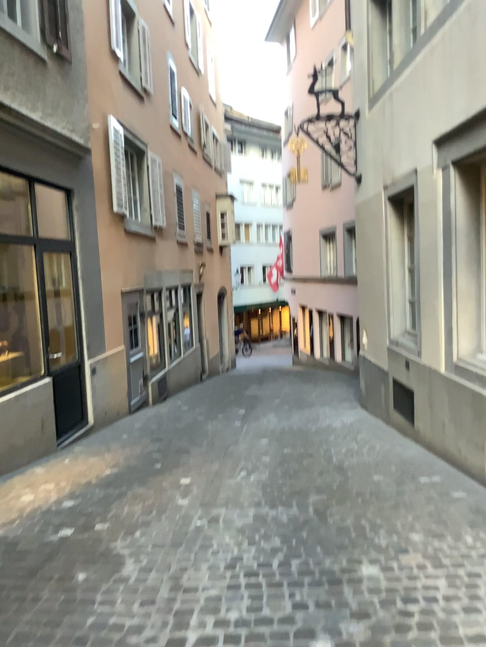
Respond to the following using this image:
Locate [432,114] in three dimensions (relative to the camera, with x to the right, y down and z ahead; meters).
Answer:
(1.66, -1.77, 4.68)

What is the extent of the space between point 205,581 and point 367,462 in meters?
2.10

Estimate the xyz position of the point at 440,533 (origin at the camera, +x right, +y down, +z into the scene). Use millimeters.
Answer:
(1190, 1303, 3223)

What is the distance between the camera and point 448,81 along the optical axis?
173 inches

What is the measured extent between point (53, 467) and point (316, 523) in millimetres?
2463

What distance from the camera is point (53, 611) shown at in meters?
2.62

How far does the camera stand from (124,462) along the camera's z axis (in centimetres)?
482

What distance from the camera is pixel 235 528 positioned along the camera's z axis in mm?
3461

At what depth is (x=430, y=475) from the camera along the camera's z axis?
4.08m

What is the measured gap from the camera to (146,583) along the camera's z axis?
2.82 meters

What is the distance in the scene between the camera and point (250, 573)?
2.85 m

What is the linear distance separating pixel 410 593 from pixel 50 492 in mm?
2825

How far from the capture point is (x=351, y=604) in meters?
2.51

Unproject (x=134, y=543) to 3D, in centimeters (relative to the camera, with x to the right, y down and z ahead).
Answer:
(-67, 141, 333)

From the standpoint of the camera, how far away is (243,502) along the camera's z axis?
3.90 metres
